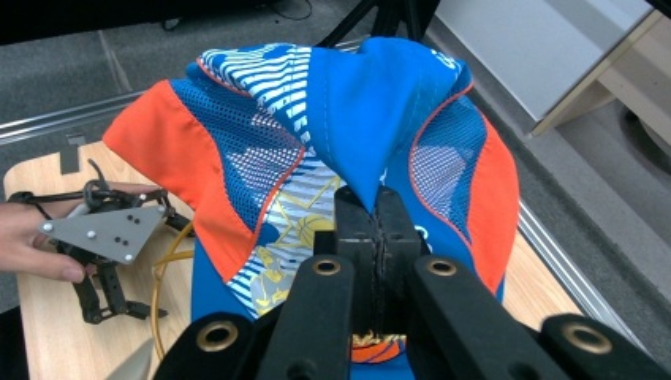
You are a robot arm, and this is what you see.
From where the picture was taken, the spot at (548, 116) is about 136.2 centimeters away.
The distance of the spot at (545, 307) from the spot at (59, 113) is about 149.1 centimeters.
The spot at (269, 162) has a depth from the camera of 13.9 centimeters.
The spot at (155, 30) has a depth from the camera of 143.2 centimeters.
The direct distance between the spot at (155, 30) and the spot at (45, 173) works out to 125.0 centimeters.
The estimated depth of the spot at (353, 239) from the camera is 8.2 centimeters.
Between the spot at (59, 113) and the spot at (45, 173), the one lying at greater depth is the spot at (59, 113).
The camera is separated from the spot at (545, 307) by 45.3 centimeters.
